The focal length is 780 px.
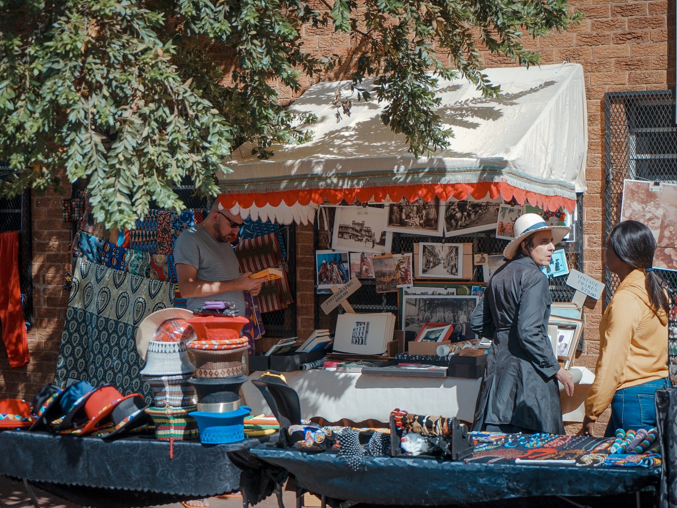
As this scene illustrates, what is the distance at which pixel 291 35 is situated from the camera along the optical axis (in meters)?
4.52

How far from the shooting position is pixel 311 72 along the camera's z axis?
5.73 meters

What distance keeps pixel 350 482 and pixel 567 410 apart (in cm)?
262

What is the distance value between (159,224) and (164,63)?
3.30m

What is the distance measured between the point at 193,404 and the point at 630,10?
4534mm

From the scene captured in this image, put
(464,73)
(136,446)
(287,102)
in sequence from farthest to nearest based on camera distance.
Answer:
(287,102)
(464,73)
(136,446)

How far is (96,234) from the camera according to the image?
25.1ft

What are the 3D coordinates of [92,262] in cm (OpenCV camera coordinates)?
(-238, 8, 756)

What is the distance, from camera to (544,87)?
582 cm

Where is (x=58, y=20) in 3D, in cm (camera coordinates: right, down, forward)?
(-142, -118, 396)

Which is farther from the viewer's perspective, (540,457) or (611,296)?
(611,296)

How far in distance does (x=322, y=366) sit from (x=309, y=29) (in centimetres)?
309

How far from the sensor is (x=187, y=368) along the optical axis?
4.15 metres

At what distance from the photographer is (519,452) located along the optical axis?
362 centimetres

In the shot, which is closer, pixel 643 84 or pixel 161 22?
pixel 161 22

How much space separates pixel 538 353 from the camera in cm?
449

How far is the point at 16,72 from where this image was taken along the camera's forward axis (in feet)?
12.9

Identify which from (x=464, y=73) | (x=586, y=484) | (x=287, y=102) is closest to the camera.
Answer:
(x=586, y=484)

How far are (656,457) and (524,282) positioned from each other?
1.47m

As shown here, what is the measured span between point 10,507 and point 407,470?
3.36 meters

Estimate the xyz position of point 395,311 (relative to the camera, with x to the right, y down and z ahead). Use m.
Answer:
(0.49, 0.49, 6.69)

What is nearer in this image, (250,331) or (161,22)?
(161,22)

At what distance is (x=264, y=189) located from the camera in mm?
5225
